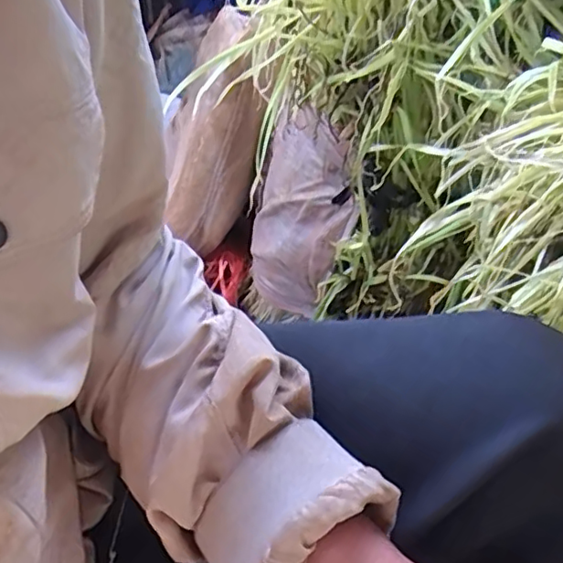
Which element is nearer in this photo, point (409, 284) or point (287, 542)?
point (287, 542)

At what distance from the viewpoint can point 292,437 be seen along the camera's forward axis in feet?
0.961

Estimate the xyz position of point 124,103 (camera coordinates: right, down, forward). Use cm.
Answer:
(-7.3, -8.3, 28.0)

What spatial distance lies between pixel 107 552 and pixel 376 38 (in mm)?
515

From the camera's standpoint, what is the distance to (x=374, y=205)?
67.9cm

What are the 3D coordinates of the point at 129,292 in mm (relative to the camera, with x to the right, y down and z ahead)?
(-83, 6, 326)

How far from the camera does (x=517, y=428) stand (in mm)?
291

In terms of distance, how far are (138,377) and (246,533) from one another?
0.316ft

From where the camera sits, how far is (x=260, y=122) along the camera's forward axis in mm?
842

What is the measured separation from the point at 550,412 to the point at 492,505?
0.179ft

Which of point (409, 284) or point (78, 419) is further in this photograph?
point (409, 284)

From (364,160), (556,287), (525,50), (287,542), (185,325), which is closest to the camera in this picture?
(287,542)

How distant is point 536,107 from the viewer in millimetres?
483

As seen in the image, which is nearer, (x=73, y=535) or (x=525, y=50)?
(x=73, y=535)

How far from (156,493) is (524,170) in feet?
1.180

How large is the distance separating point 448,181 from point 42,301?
356mm

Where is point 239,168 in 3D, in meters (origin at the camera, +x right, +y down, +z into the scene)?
(-0.062, -0.170, 0.898)

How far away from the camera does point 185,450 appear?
0.896 ft

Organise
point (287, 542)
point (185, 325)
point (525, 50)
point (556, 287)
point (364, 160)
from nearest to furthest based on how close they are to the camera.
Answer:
point (287, 542) → point (185, 325) → point (556, 287) → point (525, 50) → point (364, 160)

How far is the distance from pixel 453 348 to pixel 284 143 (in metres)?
0.521

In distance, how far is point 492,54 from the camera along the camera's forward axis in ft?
1.770

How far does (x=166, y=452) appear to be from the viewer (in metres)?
0.284
